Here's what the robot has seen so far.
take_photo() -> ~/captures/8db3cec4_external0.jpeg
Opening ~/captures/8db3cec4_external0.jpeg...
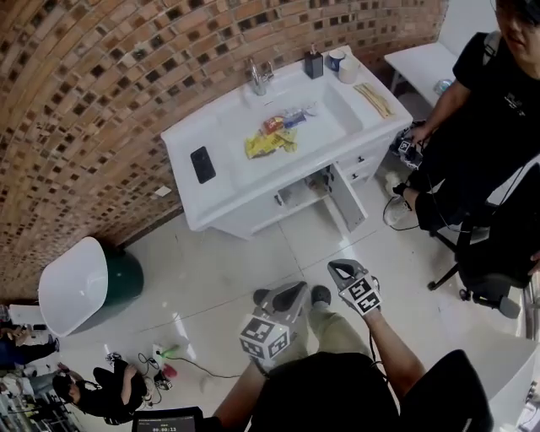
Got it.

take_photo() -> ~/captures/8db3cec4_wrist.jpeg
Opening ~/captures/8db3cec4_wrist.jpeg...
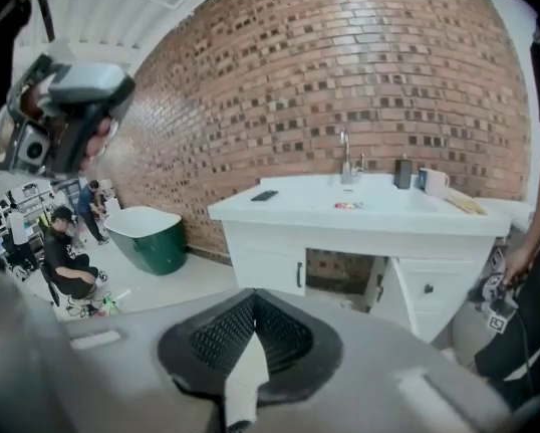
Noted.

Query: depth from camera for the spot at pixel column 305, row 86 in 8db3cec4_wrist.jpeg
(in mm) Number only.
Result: 651
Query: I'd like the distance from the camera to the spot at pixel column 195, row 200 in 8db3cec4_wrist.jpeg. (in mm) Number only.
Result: 1323
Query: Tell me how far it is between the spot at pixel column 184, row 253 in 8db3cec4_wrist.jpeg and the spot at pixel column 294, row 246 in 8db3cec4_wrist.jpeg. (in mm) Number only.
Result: 1511
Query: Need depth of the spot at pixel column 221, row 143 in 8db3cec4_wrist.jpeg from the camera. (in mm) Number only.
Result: 985
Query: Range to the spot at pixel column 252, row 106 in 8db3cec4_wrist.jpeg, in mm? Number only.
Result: 799
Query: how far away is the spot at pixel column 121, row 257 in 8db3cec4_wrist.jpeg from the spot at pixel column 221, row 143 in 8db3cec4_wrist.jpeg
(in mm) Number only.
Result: 2227
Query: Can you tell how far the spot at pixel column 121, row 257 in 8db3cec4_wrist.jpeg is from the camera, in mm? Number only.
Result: 1604
